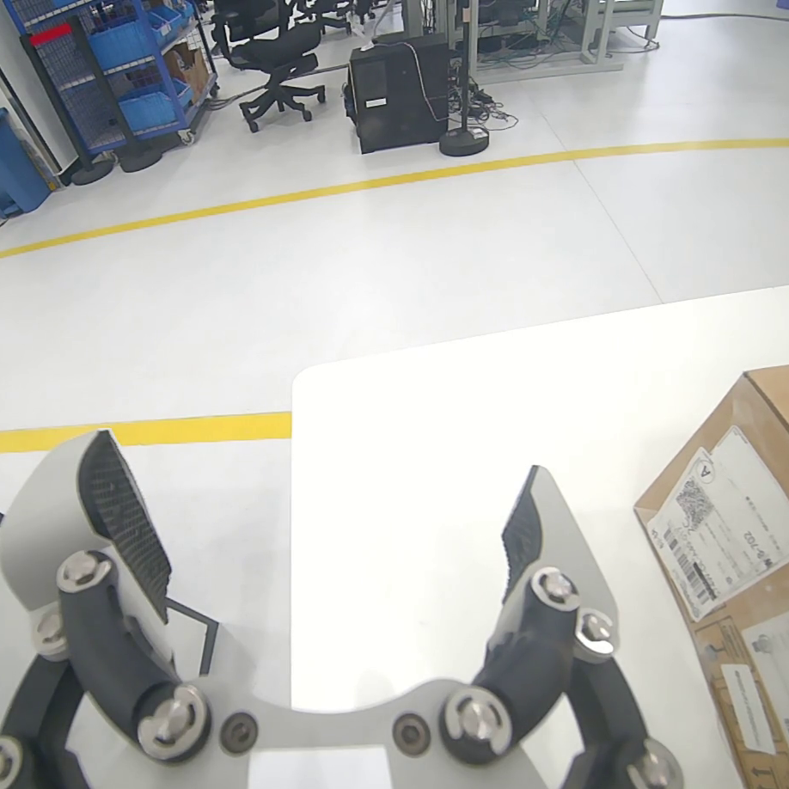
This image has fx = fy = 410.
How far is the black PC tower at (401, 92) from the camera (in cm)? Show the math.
Actual size ≈ 51.6 cm
Edges: (346, 91), (447, 94)
Apparent size = √((447 − 346)² + (94 − 91)²) = 101 px
Distance = focal length × actual size / apparent size = 410 × 51.6 / 101 = 209.5 cm
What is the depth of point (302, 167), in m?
2.259
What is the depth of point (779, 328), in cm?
40.3
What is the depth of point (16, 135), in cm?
244.1
